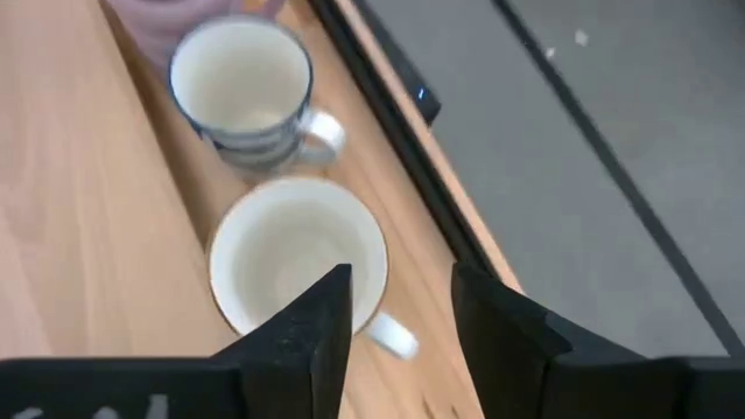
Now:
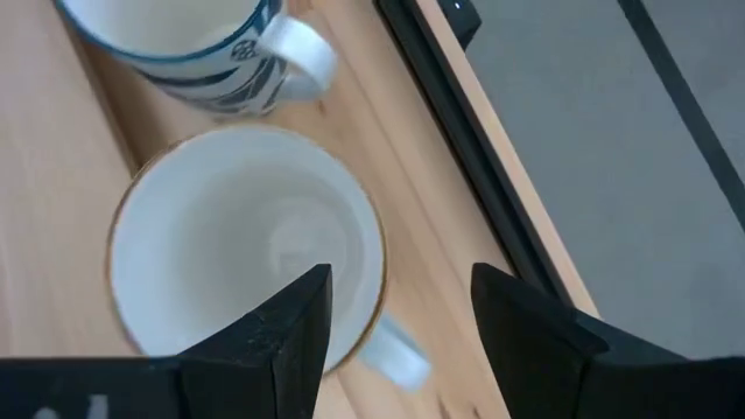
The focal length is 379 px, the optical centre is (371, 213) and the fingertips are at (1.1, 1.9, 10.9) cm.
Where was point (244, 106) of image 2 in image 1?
[275, 169]
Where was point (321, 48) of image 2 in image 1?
[338, 129]
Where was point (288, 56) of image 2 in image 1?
[317, 134]
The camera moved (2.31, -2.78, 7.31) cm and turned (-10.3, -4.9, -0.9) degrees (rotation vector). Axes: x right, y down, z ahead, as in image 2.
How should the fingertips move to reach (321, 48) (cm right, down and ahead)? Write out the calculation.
Match in image 1: (338, 129)
Lens distortion: small
Without the rotation = (338, 129) rotated by (10.3, 4.9, 0.9) degrees = (372, 54)
Shift in x = 372 - 321 = 51 px
Pixels from centre = 372 - 371 = 1 px
Depth = (focal length × move right - pixels from centre × move ahead) / shift = (379 × 2.31 - 1 × 7.31) / 51 = (875.49 - 7.31) / 51 = 868.18 / 51 = 17.0 cm
Right of the camera = (x - centre x) × depth / focal length = (321 - 371) × 17.0 / 379 = -2.2 cm
Down from the camera = (y - centre y) × depth / focal length = (48 - 213) × 17.0 / 379 = -7.4 cm
From the fingertips = (right, down, depth) - fingertips = (-2.2, -7.4, 17.0) - (1.1, 1.9, 10.9) = (-3.3, -9.3, 6.1) cm
Between the fingers? no
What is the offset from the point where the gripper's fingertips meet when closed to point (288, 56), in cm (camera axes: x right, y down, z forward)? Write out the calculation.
Match in image 1: (317, 134)
Lens distortion: small
Without the rotation = (317, 134) rotated by (10.3, 4.9, 0.9) degrees = (350, 60)
Shift in x = 350 - 288 = 62 px
Pixels from centre = 350 - 371 = -21 px
Depth = (focal length × move right - pixels from centre × move ahead) / shift = (379 × 2.31 - (-21) × 7.31) / 62 = (875.49 - (-153.51)) / 62 = 1029 / 62 = 16.6 cm
Right of the camera = (x - centre x) × depth / focal length = (288 - 371) × 16.6 / 379 = -3.6 cm
Down from the camera = (y - centre y) × depth / focal length = (56 - 213) × 16.6 / 379 = -6.9 cm
From the fingertips = (right, down, depth) - fingertips = (-3.6, -6.9, 16.6) - (1.1, 1.9, 10.9) = (-4.7, -8.8, 5.7) cm
Between the fingers? no
